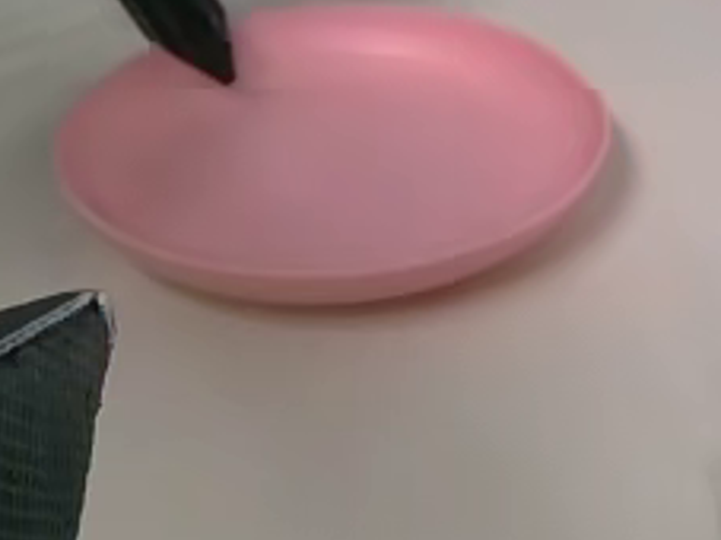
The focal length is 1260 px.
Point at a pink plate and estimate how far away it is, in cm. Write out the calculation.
Pixel: (395, 147)
Endpoints: (58, 155), (605, 155)
Size in pixels = 605 - 58 = 547 px
Actual size ≈ 17.9 cm
Distance from the camera = focal length × actual size / size in pixels = 1260 × 17.9 / 547 = 41.2 cm
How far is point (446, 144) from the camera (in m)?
0.440
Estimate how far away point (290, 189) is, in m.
0.423
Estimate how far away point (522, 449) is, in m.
0.319
